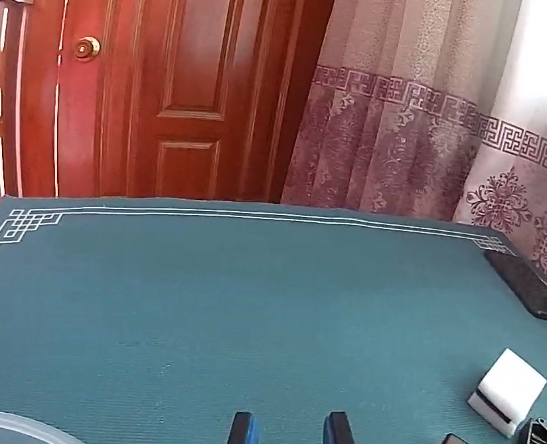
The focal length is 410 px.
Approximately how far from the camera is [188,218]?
18.64 inches

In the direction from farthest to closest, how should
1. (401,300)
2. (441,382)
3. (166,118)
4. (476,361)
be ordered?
(166,118) → (401,300) → (476,361) → (441,382)

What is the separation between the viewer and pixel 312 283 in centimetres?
38.4

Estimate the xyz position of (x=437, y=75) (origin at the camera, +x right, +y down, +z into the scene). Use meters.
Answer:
(0.269, -0.262, 0.627)

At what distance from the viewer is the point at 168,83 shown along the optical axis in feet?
3.47

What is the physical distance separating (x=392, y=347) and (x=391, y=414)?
0.07m

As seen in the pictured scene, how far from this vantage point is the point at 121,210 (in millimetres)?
471

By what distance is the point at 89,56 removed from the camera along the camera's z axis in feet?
3.16

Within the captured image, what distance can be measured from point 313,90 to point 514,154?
19.67 inches

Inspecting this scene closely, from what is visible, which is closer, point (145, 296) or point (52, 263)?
point (145, 296)

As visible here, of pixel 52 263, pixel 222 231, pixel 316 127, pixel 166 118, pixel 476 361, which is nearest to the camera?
pixel 476 361

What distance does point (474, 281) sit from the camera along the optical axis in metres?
0.46

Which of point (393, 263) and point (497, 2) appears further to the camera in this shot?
point (497, 2)

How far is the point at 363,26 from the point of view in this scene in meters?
0.70

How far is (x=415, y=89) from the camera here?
2.062 ft

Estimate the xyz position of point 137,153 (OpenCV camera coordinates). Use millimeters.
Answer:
(-381, -207, 1106)

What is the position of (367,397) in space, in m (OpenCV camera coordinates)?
(0.066, 0.120, 0.258)

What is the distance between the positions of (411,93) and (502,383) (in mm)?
507

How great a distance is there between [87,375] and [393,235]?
41.8 centimetres

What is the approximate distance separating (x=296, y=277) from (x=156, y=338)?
0.515ft

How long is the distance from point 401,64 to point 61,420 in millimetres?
674

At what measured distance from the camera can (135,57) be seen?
1.00 metres

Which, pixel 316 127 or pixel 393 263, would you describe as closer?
pixel 393 263
